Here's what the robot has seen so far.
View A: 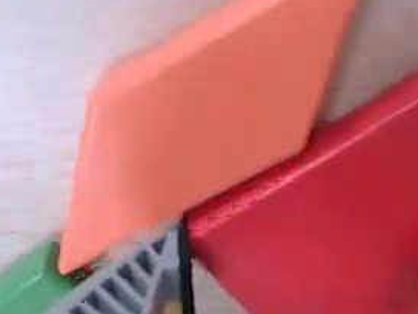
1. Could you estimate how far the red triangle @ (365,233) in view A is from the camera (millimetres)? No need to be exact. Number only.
116
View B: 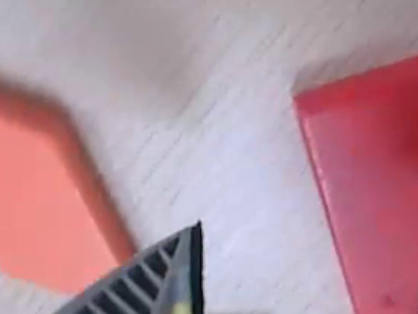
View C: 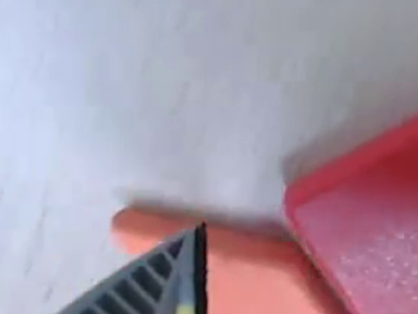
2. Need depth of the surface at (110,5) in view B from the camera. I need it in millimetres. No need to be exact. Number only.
127
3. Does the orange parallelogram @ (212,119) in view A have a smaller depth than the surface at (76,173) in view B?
yes
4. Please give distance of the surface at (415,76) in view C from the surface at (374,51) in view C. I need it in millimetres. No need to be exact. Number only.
8
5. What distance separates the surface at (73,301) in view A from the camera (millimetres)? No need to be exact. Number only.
102
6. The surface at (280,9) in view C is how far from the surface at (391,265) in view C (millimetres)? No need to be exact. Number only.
52
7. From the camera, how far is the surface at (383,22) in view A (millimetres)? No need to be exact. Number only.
102
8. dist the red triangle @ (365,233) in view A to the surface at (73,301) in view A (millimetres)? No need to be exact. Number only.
48
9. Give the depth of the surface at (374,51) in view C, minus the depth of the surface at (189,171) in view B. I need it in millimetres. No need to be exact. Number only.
-30
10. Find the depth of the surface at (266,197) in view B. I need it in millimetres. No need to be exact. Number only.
147
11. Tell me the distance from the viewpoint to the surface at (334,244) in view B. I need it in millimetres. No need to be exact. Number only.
150
